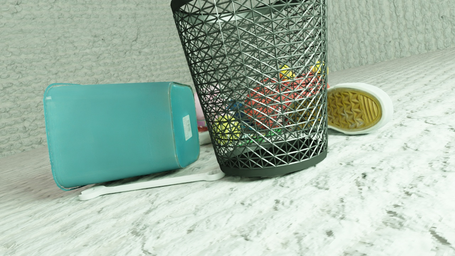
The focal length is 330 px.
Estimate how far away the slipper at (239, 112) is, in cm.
91.2
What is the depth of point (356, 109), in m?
0.561
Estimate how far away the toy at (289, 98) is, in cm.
75.7
